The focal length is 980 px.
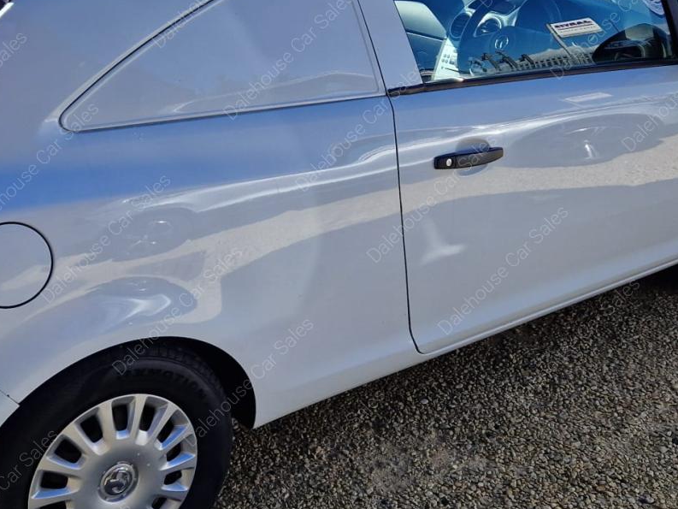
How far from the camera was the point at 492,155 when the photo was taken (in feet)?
9.76

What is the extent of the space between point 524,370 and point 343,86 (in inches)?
61.1

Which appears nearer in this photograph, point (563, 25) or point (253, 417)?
point (253, 417)

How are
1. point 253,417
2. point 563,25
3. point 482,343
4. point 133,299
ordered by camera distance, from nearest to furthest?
1. point 133,299
2. point 253,417
3. point 563,25
4. point 482,343

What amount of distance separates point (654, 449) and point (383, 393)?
3.06 ft

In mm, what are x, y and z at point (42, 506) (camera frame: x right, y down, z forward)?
(-763, 647, 2495)

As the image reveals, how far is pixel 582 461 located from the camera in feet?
10.8

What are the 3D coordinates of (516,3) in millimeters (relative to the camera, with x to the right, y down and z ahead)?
(610, -865, 3379)

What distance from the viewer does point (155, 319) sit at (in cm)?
242

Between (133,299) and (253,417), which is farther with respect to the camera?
(253,417)

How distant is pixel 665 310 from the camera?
425 centimetres

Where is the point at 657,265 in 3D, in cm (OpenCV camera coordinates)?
(120, 4, 380)

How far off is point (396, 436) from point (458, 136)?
3.58 ft

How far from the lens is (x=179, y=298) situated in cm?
246

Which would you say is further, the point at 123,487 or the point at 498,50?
the point at 498,50

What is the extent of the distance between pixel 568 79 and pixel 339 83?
913mm

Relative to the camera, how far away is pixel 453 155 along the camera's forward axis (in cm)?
289

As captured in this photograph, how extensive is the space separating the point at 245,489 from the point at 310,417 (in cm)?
46

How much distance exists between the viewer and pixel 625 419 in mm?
3502

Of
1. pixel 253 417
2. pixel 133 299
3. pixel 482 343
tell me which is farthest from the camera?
pixel 482 343

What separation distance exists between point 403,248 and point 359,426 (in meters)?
0.84

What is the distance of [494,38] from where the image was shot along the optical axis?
3.20 m

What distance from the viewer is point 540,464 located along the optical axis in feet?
10.7
